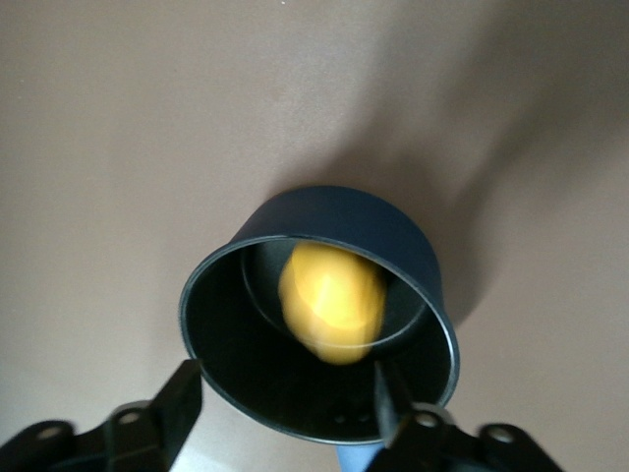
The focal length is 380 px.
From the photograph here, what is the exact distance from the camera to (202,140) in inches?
10.64

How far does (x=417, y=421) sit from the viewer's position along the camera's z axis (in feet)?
0.357

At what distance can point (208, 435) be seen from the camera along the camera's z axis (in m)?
0.443

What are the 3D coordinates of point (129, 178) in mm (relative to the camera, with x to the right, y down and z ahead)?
(-149, -47, 299)

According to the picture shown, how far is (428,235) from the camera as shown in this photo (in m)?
0.265

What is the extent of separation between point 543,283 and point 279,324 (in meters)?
0.201

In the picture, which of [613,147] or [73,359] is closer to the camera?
[613,147]

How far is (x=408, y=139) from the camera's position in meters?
0.237

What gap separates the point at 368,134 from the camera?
0.242 meters

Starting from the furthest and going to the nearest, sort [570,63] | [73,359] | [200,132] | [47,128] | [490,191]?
[73,359] > [47,128] > [200,132] > [490,191] > [570,63]

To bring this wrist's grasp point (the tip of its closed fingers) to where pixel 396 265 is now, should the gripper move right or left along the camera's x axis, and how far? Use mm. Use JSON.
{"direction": "right", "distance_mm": 50}

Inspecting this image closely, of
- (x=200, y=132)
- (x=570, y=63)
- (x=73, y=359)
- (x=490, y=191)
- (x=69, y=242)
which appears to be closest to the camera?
(x=570, y=63)

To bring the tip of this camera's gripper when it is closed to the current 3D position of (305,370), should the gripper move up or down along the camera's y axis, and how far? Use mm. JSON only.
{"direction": "down", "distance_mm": 45}

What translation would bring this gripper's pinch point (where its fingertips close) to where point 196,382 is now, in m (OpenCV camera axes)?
(-0.036, -0.003, -0.016)

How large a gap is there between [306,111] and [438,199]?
10.4 centimetres

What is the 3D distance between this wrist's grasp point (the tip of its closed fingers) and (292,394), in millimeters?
134

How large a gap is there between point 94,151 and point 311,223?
20.2 cm

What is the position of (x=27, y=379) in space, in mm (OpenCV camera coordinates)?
(-370, 181, 481)

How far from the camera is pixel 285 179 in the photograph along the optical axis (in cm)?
27.0

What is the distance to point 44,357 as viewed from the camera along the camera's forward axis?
44.9 centimetres

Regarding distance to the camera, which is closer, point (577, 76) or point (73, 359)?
point (577, 76)

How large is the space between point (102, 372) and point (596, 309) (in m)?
0.489

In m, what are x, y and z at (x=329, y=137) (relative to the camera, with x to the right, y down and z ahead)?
(0.008, -0.065, 0.248)

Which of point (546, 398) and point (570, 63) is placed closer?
point (570, 63)

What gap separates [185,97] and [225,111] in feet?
0.098

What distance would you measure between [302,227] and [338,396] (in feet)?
0.498

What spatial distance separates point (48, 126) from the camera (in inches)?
11.54
